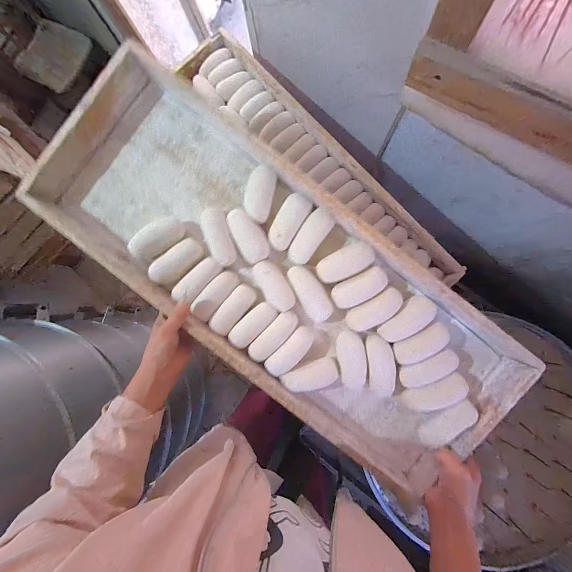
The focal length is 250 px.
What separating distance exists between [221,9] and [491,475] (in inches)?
88.58

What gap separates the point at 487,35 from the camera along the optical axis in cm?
30.0

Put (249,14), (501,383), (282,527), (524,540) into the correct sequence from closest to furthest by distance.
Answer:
(282,527) → (501,383) → (249,14) → (524,540)

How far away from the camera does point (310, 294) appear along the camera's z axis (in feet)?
1.351

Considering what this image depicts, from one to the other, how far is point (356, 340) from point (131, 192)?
0.452m

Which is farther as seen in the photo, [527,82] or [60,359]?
[60,359]

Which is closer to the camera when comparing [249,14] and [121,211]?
[121,211]

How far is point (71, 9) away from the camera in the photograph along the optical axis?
98.3 centimetres

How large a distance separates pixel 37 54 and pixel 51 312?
1294 millimetres

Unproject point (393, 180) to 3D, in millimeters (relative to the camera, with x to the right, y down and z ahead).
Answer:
(320, -314, 744)

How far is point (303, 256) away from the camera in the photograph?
0.419m

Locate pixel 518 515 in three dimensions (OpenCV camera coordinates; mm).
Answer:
(665, 656, 715)

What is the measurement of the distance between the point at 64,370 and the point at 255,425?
50.0 centimetres

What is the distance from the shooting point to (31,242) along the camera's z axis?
0.815 m

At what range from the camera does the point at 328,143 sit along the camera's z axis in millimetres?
565

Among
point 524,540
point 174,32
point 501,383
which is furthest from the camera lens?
point 174,32

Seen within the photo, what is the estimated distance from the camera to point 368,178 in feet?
1.773

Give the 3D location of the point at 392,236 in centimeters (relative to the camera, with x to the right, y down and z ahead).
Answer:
(24.2, -11.3, 56.8)

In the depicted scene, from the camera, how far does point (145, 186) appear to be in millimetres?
425

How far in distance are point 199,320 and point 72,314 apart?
0.717 m

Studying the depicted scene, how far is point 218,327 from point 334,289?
0.659 feet

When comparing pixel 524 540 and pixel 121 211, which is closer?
pixel 121 211

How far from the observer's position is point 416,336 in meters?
0.405
